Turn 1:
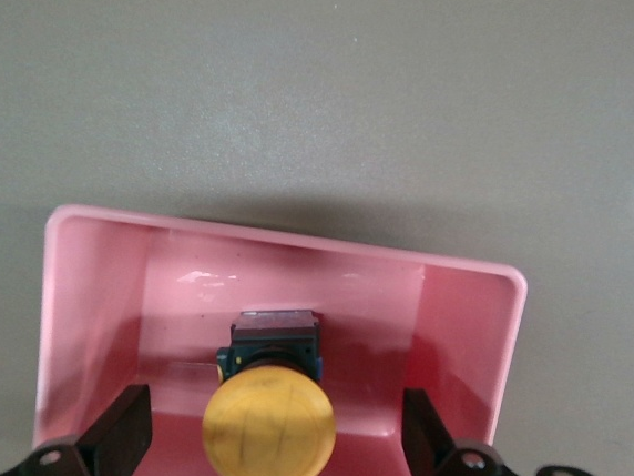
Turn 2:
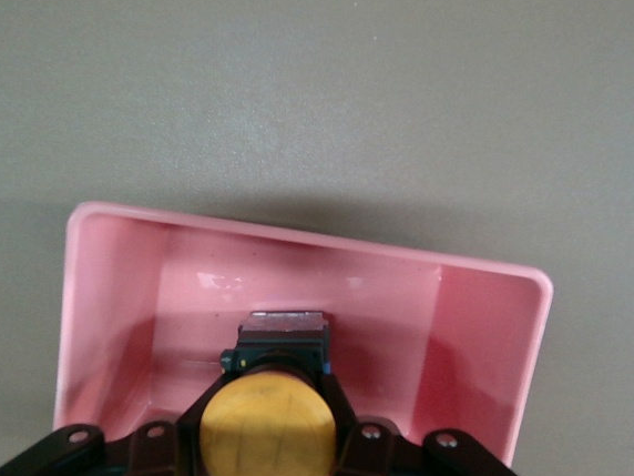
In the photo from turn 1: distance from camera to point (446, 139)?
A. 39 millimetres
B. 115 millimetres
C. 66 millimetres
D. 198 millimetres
D.

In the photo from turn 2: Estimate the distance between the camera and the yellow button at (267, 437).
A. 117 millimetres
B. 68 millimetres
A.

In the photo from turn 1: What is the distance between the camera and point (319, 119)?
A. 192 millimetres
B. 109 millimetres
A.

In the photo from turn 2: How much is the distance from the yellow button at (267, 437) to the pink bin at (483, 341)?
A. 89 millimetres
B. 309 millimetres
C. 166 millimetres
A.

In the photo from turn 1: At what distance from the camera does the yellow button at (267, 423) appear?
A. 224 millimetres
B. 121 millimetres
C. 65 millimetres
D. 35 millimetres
B.

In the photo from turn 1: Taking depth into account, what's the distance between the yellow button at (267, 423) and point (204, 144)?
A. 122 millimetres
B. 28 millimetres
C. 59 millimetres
A.

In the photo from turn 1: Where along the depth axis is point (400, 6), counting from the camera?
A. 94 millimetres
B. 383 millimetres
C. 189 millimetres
C.

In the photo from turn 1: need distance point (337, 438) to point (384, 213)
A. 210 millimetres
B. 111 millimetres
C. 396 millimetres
B.

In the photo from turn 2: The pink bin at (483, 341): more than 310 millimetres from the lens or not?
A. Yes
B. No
B.

